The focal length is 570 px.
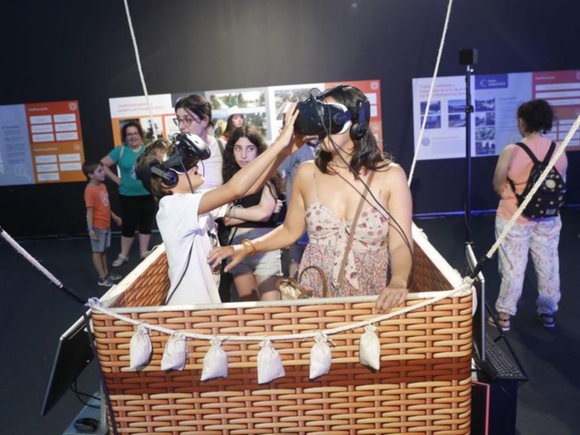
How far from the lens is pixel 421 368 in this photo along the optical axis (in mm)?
1369

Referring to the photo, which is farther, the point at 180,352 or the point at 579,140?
the point at 579,140

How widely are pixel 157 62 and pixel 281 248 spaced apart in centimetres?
542

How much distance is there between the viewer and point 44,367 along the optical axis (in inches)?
138

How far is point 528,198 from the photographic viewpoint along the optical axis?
1.18m

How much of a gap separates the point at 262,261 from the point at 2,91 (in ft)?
18.2

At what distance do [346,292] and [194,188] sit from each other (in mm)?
622

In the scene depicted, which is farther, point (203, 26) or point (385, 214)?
point (203, 26)

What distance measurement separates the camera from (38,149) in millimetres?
7124

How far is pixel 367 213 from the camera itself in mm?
1781

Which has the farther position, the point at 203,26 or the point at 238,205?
the point at 203,26

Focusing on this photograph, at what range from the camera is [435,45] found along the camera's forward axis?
21.6ft

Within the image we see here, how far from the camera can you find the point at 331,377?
1.39 metres

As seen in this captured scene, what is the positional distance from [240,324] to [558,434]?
1.83 meters

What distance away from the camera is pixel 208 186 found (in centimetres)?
289

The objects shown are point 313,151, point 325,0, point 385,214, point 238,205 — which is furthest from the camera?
point 325,0

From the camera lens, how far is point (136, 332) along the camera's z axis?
4.45ft

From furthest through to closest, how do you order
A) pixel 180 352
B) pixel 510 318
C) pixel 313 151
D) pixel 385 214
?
pixel 313 151 > pixel 510 318 > pixel 385 214 > pixel 180 352

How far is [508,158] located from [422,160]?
3682 mm

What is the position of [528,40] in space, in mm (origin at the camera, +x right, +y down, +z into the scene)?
(2798, -2075, 6580)

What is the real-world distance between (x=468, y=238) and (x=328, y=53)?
4.51 meters

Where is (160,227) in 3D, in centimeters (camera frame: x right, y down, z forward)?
(-42, 3, 185)

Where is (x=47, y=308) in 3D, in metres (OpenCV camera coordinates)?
(-1.92, 0.72, 4.53)
